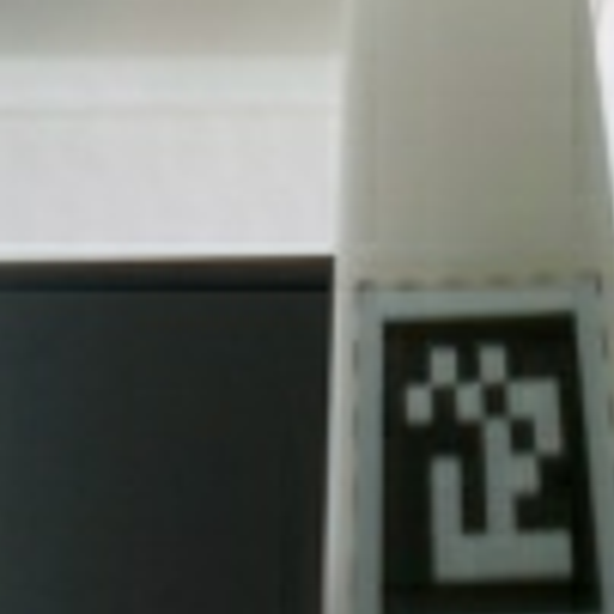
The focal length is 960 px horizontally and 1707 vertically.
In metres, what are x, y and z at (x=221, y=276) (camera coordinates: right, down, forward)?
(-0.020, -0.004, 0.234)

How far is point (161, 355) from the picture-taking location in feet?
0.807

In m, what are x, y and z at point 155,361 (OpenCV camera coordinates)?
(-0.037, 0.008, 0.247)

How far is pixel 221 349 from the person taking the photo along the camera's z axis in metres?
0.244

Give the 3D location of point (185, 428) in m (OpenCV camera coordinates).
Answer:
(-0.031, 0.018, 0.256)

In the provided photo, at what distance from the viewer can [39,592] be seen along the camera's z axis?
0.287 m

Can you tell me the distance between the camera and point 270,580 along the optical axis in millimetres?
281

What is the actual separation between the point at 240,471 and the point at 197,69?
0.099 metres

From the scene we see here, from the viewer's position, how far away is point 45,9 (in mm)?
183

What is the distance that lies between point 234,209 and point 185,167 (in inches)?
0.40

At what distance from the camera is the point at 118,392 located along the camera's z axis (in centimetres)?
25.2

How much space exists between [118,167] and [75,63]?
14 mm

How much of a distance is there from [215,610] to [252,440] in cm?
4.4

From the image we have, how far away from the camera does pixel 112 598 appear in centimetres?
28.6

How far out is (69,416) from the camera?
0.841ft

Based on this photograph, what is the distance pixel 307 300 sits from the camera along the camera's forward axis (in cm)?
23.6
